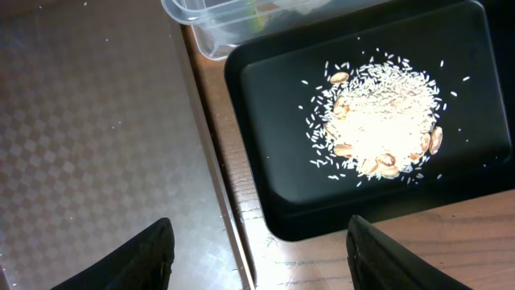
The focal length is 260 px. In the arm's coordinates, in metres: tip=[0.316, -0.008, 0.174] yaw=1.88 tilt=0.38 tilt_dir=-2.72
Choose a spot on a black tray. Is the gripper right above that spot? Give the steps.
Black tray: pixel (433, 31)
Where the gripper would land: (263, 167)
Offset right in the picture: about 0.168 m
Offset up in the picture: about 0.137 m
Picture right, in the arm's axes = (cos(yaw), sin(yaw)) = (cos(1.88), sin(1.88)) = (-0.304, 0.953)
Picture up, in the arm's axes = (-sin(yaw), cos(yaw)) = (-0.953, -0.304)
Move = offset right * picture right + offset up * picture up = 0.168 * (-0.304, 0.953) + 0.137 * (-0.953, -0.304) = (-0.182, 0.118) m
Target = tip + move = (0.316, -0.008) + (-0.182, 0.118) = (0.134, 0.110) m
Distance to move = sqrt((-0.182)^2 + 0.118^2) = 0.217 m
Lined up (within 0.02 m)? 0.217 >= 0.02, so no
